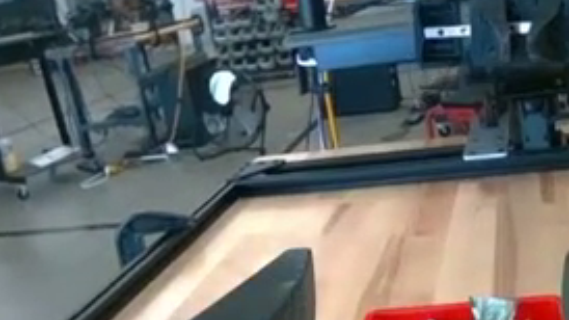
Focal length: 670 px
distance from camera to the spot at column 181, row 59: 4.08 metres
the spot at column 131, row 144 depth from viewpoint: 4.40 metres
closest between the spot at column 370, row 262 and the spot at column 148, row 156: the spot at column 370, row 262
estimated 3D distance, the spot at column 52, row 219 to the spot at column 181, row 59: 1.15 metres
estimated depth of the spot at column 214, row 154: 4.05 metres
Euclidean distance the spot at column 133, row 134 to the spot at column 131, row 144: 0.15 metres
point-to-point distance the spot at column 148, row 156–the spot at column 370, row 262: 3.85 metres
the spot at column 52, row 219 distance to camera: 3.71 metres
